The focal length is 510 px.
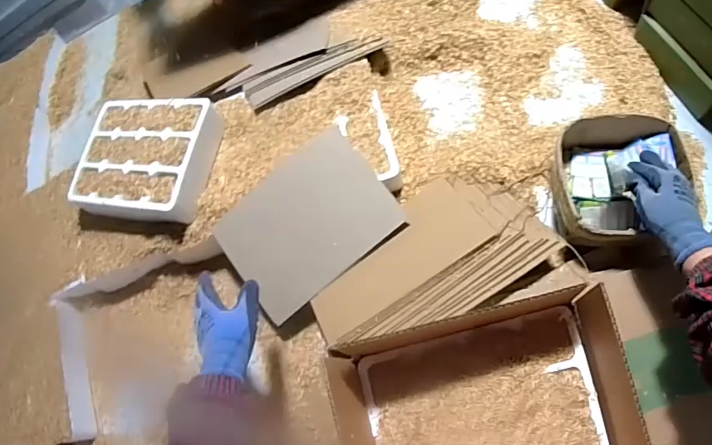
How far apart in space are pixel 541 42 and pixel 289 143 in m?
0.46

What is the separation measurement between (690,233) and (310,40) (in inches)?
26.43

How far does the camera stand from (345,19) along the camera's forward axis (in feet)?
2.82

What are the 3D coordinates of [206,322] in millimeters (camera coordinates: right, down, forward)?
(-177, 112, 569)

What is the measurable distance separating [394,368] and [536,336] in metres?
0.16

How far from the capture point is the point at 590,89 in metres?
0.77

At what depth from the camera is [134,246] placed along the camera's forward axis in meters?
0.76

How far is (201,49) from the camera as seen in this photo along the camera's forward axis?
0.92 m

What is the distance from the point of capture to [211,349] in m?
0.53

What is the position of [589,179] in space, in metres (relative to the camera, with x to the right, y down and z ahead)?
(0.318, -0.063, 0.649)

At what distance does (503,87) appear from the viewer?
2.607ft

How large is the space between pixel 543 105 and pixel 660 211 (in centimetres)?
34.8

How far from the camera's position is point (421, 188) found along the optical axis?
0.74 meters

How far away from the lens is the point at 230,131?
79.3 centimetres

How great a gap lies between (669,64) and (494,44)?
0.997ft

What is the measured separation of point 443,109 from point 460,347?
0.43 meters

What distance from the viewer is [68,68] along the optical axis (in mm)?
1076

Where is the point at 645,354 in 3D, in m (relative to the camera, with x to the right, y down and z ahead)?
(0.361, 0.168, 0.554)
